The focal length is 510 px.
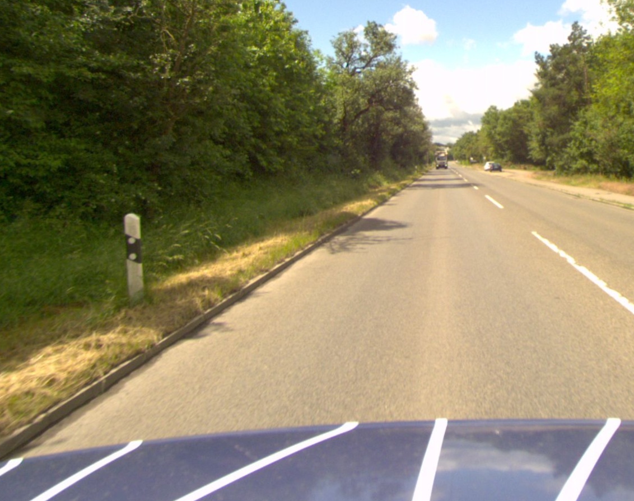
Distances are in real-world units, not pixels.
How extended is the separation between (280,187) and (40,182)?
452 inches

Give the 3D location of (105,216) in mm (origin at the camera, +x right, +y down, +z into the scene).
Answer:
(-3520, -680, 10204)

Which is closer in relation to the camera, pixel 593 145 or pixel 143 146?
pixel 143 146

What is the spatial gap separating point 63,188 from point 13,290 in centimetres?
285

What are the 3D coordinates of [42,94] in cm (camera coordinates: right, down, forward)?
(-434, -264, 945)

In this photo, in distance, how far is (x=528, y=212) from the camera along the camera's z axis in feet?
47.6

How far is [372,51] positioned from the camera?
31905 millimetres

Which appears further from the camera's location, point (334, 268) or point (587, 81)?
point (587, 81)

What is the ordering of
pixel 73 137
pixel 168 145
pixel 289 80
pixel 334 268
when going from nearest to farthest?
1. pixel 334 268
2. pixel 73 137
3. pixel 168 145
4. pixel 289 80

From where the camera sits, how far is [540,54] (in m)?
35.7

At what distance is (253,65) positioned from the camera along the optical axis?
18.5 m

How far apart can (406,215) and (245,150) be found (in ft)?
19.6

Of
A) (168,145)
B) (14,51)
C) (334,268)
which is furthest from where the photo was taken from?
(168,145)

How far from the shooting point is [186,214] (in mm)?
12563

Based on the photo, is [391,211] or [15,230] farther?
[391,211]

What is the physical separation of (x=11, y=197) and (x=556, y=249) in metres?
9.33

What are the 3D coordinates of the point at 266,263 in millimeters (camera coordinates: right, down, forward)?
(-647, 172, 8270)

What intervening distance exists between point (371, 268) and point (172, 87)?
17.6 feet

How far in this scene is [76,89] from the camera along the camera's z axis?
34.1ft

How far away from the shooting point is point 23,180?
939cm

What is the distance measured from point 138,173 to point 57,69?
89.0 inches

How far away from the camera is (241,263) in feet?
27.4

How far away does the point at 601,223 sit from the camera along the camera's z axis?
39.4ft
